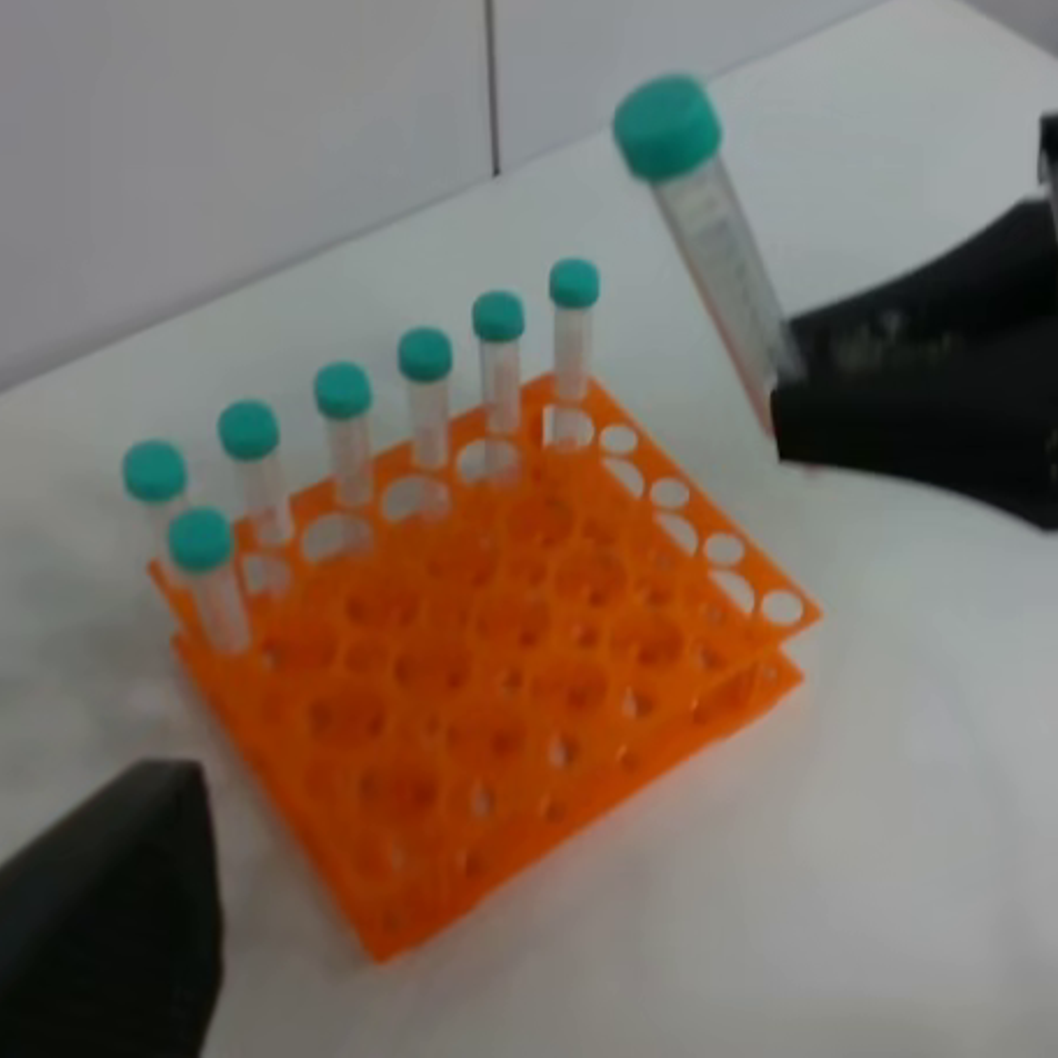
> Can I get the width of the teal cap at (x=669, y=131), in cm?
roughly 2.0 centimeters
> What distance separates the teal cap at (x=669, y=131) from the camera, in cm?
roughly 27.3 centimeters
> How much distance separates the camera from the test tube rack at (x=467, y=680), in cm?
roughly 52.9 centimeters
